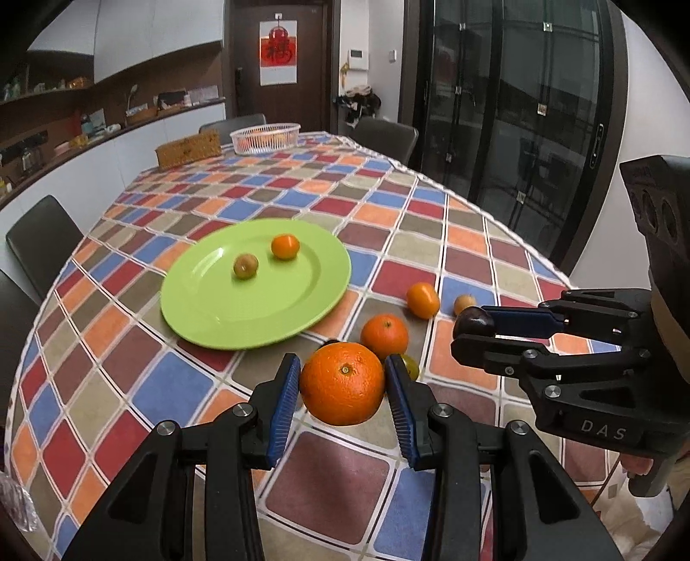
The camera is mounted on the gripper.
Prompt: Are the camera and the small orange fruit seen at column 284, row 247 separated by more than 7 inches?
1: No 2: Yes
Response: 2: Yes

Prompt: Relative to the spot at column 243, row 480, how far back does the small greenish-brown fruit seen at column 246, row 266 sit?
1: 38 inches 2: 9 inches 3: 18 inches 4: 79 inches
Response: 2: 9 inches

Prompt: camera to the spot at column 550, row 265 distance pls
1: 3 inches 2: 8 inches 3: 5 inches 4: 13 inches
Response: 4: 13 inches

